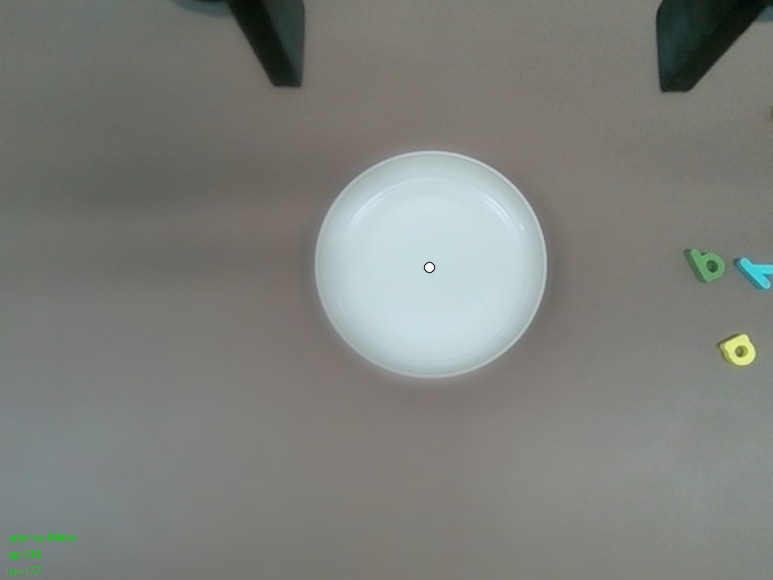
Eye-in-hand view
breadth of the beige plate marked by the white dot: 20.0 centimeters
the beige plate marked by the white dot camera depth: 53.5 centimeters
